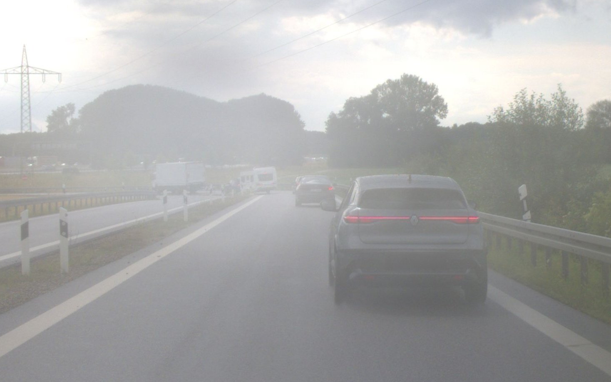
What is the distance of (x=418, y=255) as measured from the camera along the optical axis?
49.8 feet

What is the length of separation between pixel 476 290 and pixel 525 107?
2416 centimetres

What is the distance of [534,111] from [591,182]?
7.90 feet

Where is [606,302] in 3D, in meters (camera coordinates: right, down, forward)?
(3.59, 1.32, 16.95)

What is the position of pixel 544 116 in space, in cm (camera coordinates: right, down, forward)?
(652, -202, 3873)

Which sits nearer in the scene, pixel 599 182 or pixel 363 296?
pixel 363 296

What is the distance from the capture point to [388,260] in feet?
49.7

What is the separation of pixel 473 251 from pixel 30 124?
9.77 m

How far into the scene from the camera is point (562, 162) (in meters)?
38.6

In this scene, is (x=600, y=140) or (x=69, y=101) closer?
(x=69, y=101)

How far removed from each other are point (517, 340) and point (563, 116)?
83.8 feet

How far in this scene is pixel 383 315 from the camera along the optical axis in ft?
49.5

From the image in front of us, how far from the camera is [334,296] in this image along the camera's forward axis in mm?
15128

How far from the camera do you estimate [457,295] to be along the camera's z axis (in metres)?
15.1

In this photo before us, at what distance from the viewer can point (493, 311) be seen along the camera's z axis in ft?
49.4

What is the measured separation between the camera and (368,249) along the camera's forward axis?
15176mm

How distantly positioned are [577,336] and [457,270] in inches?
77.7

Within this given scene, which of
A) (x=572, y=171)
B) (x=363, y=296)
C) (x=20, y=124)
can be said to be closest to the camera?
(x=363, y=296)

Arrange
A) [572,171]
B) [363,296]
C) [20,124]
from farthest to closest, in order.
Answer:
[572,171], [20,124], [363,296]

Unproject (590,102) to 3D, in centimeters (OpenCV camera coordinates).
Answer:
(781, -240, 3890)

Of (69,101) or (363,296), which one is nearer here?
(363,296)

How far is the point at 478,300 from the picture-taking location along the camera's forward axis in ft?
49.7

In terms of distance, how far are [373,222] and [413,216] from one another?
44 centimetres
